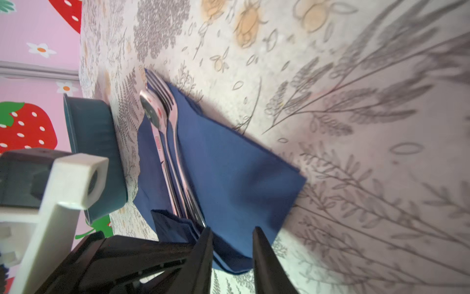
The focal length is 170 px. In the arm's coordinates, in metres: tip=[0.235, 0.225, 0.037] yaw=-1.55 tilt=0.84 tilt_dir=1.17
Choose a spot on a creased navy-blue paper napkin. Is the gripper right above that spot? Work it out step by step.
Creased navy-blue paper napkin: at (245, 184)
Where the gripper would land: (253, 220)
Error right in the picture: about -0.007 m
Error up in the picture: about 0.022 m
Picture right, in the arm's axes = (cos(yaw), sin(yaw)) = (cos(-1.55), sin(-1.55)) = (0.021, -1.000)
Picture up, in the arm's axes = (-sin(yaw), cos(yaw)) = (1.000, 0.021)
Move = error right * picture right + error up * picture up = -0.007 * (0.021, -1.000) + 0.022 * (1.000, 0.021) = (0.022, 0.007) m
Target = tip + move = (0.235, 0.225) + (0.022, 0.007) = (0.257, 0.232) m
Length of the move = sqrt(0.022^2 + 0.007^2) = 0.023 m
Lined up (within 0.02 m)? 0.023 >= 0.02, so no
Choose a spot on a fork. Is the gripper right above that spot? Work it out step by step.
Fork: at (155, 81)
Where the gripper would land: (253, 220)
Error right in the picture: about -0.118 m
Error up in the picture: about 0.097 m
Picture right, in the arm's axes = (cos(yaw), sin(yaw)) = (cos(-1.55), sin(-1.55)) = (0.021, -1.000)
Picture up, in the arm's axes = (-sin(yaw), cos(yaw)) = (1.000, 0.021)
Move = error right * picture right + error up * picture up = -0.118 * (0.021, -1.000) + 0.097 * (1.000, 0.021) = (0.095, 0.120) m
Target = tip + move = (0.235, 0.225) + (0.095, 0.120) = (0.330, 0.345) m
Length of the move = sqrt(0.095^2 + 0.120^2) = 0.153 m
Lined up (within 0.02 m)? 0.153 >= 0.02, so no
